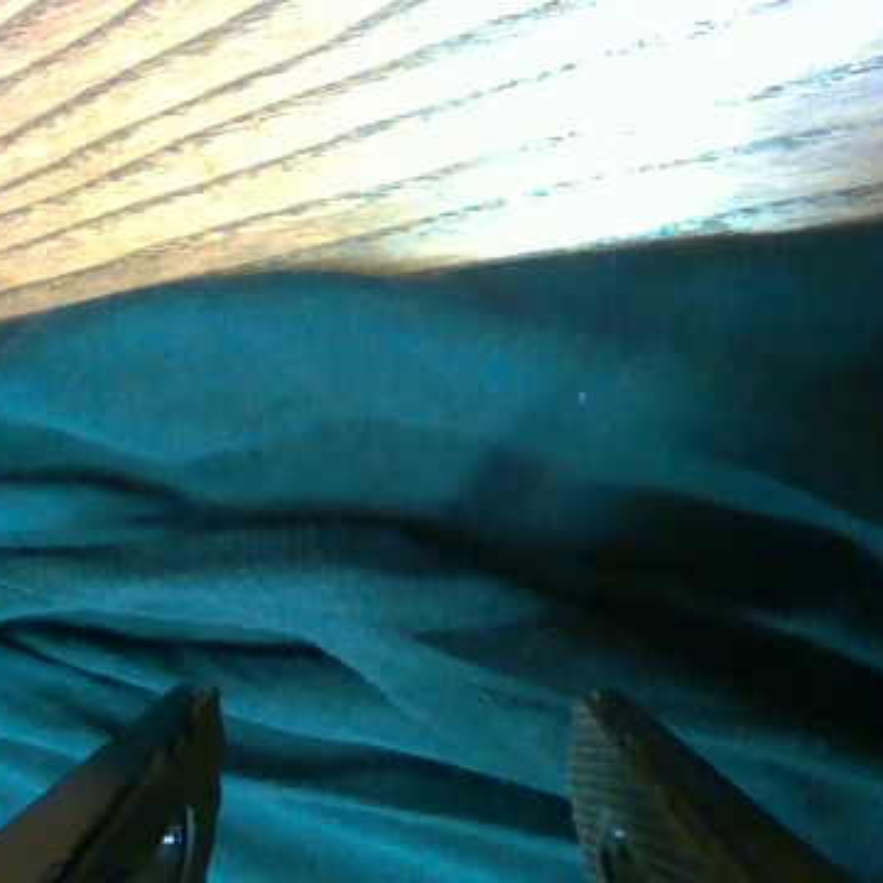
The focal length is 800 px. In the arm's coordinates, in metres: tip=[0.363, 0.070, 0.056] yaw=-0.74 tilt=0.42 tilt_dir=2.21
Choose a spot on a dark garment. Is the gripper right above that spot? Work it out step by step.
Dark garment: at (756, 479)
Where the gripper would land: (527, 522)
Gap right in the picture: about 0.037 m
Gap up in the picture: about 0.016 m
Picture right, in the arm's axes = (cos(yaw), sin(yaw)) = (cos(-0.74), sin(-0.74)) = (0.738, -0.674)
Picture up, in the arm's axes = (-sin(yaw), cos(yaw)) = (0.674, 0.738)
Move = gap right * picture right + gap up * picture up = 0.037 * (0.738, -0.674) + 0.016 * (0.674, 0.738) = (0.038, -0.013) m
Target = tip + move = (0.363, 0.070) + (0.038, -0.013) = (0.401, 0.057) m
Length of the move = sqrt(0.038^2 + (-0.013)^2) = 0.040 m
Lined up (within 0.02 m)? 0.040 >= 0.02, so no
